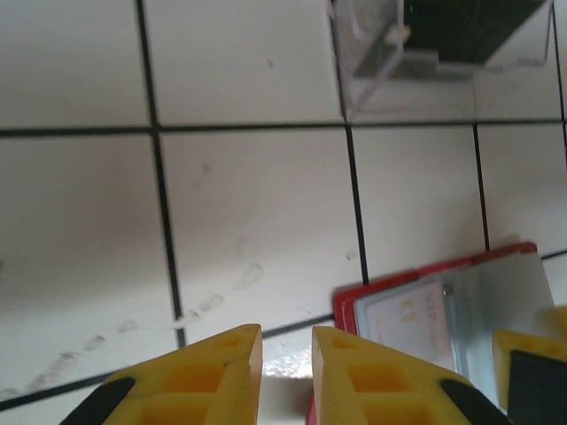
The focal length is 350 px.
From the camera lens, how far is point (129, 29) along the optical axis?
0.148 metres

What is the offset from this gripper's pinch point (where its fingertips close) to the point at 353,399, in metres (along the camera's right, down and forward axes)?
(0.010, -0.004, -0.036)

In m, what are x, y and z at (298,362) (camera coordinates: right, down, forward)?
(0.008, 0.074, 0.175)

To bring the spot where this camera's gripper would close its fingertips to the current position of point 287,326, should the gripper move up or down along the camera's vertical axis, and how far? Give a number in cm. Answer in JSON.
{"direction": "down", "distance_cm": 2.1}

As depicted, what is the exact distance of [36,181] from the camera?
0.438 feet

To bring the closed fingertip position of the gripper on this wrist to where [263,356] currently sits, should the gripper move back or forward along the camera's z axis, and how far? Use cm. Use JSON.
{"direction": "forward", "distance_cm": 7.4}

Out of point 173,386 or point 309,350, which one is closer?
point 173,386

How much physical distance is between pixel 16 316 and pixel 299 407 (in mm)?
131

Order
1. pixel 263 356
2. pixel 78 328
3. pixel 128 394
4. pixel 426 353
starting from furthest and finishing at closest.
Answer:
pixel 426 353 > pixel 263 356 > pixel 78 328 > pixel 128 394

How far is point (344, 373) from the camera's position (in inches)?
2.58

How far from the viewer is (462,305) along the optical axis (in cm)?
21.0

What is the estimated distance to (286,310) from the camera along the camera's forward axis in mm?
173

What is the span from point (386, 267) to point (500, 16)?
5.60 inches

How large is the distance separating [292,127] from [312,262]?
69 millimetres

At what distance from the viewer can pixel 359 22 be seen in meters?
0.169

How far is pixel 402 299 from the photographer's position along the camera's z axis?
19.3 centimetres

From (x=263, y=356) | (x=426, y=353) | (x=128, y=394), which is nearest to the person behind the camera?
(x=128, y=394)

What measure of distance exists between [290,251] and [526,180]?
192 millimetres

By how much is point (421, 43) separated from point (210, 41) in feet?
0.343

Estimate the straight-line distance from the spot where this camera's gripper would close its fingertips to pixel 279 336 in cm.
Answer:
8.2

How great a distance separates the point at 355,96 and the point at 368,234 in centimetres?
7.5

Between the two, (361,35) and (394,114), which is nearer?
(361,35)

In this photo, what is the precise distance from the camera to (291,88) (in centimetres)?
17.7

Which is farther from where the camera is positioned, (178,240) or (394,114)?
(394,114)

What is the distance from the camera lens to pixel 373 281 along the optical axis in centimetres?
19.4

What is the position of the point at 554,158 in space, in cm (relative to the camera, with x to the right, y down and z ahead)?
(20.6, -4.2, 26.2)

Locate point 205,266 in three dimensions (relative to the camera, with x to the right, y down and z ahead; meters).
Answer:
(-0.035, 0.024, 0.158)
